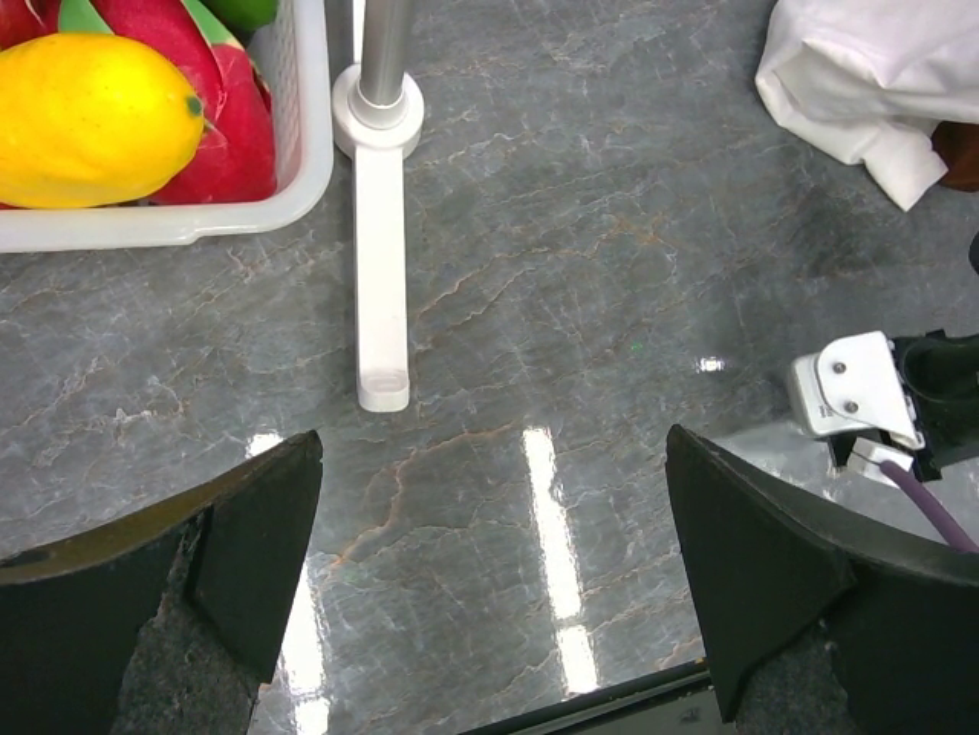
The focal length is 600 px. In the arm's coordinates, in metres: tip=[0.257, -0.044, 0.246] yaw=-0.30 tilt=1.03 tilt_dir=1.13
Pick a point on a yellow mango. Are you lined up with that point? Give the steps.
Yellow mango: pixel (92, 115)
Spot straight below the gripper: (410, 449)
Offset right in the image ≈ -0.126 m
Offset up in the image ≈ 0.114 m
Image right, in the arm's axes = (cos(yaw), sin(yaw)) = (cos(-0.30), sin(-0.30)) = (0.955, -0.296)
Image up, in the arm's axes = (-sin(yaw), cos(yaw)) = (0.296, 0.955)
Move = offset right × image right + offset up × image up = -0.126 × (0.955, -0.296) + 0.114 × (0.296, 0.955) = (-0.087, 0.146) m
Goal = tip + move = (0.257, -0.044) + (-0.087, 0.146) = (0.170, 0.102) m
Distance to move = √((-0.087)² + 0.146²) = 0.170 m
Lined up (within 0.02 m)? 0.170 ≥ 0.02, so no
